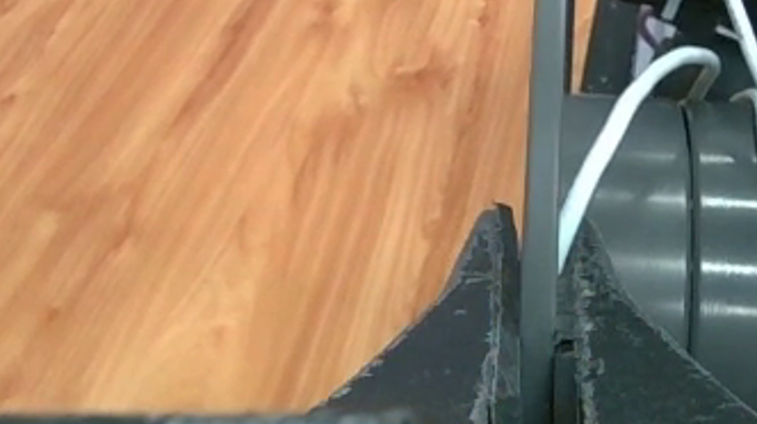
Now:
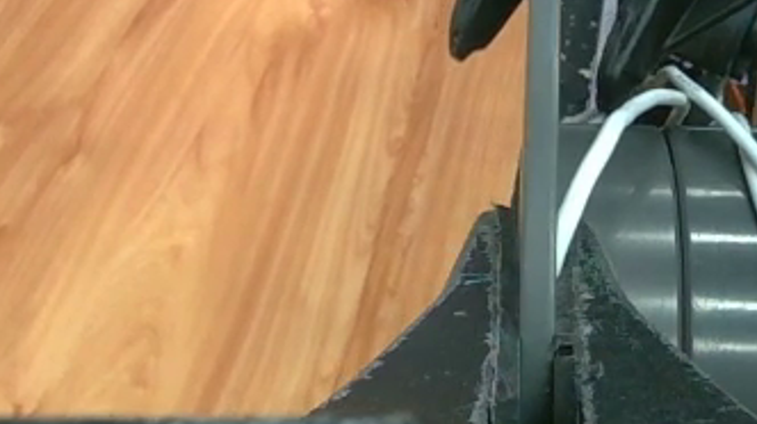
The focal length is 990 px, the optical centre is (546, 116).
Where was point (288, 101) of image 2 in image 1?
[327, 186]
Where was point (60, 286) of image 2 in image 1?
[108, 366]
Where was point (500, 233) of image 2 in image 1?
on the gripper
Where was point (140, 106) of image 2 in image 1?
[186, 191]
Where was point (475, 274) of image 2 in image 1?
on the gripper
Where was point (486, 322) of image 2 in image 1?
on the gripper
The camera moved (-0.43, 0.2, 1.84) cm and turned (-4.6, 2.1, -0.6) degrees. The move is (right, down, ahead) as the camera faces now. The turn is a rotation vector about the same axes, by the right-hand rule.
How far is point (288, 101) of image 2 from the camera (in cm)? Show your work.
Match in image 1: (327, 186)
Lens distortion: small
Corrected for the turn = (327, 186) rotated by (4.6, -2.1, 0.6) degrees = (289, 104)
Disparity in y = 104 − 101 = 3 px, too small to triangulate
Depth ≈ 60.8 cm
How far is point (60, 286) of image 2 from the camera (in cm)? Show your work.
Match in image 1: (108, 366)
Lens distortion: small
Corrected for the turn = (108, 366) rotated by (4.6, -2.1, 0.6) degrees = (69, 282)
Disparity in x = 69 − 60 = 9 px, too small to triangulate
Depth ≈ 49.9 cm
